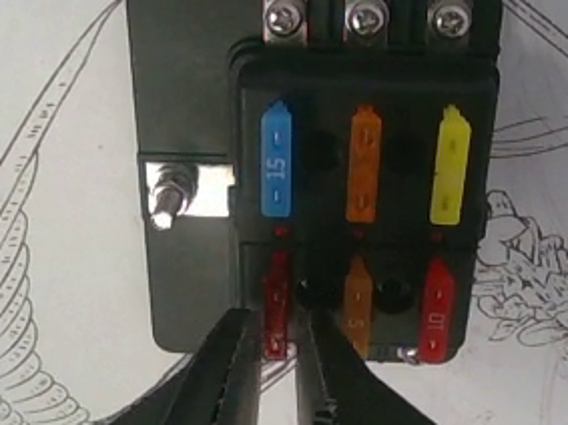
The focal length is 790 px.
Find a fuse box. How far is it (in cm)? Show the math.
Location: (316, 113)
Endpoints: (138, 165), (485, 171)
Apparent size = √((485 − 138)² + (171 − 165)²) = 347 px
Real size ≈ 7.1 cm
Depth = focal length × real size / apparent size = 790 × 7.1 / 347 = 16.2 cm
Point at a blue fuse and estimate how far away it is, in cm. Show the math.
Location: (275, 123)
Endpoints: (276, 103), (276, 217)
Apparent size = 217 − 103 = 114 px
Real size ≈ 2.3 cm
Depth = focal length × real size / apparent size = 790 × 2.3 / 114 = 15.9 cm
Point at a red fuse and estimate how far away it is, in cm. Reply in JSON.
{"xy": [440, 287], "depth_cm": 16.1}
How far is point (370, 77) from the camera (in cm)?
14.5
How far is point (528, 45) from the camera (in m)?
0.153
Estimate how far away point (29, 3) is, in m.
0.155
